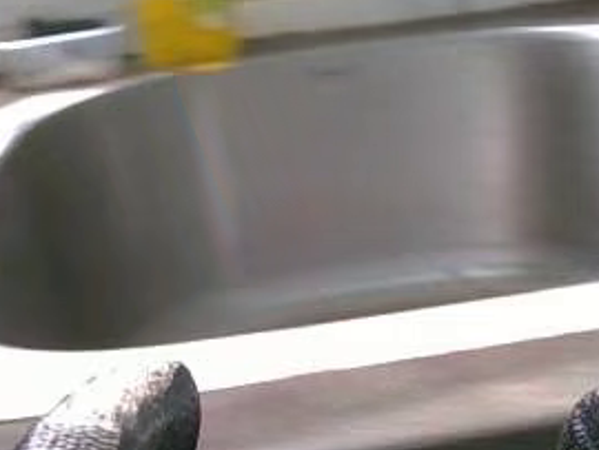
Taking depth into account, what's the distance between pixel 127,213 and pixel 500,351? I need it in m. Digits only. 0.440
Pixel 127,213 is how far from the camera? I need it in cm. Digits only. 61.9
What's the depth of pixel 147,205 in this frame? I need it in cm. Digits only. 63.3
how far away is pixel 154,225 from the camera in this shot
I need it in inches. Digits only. 25.1
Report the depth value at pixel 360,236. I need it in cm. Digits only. 69.7
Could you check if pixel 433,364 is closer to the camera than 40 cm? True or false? true
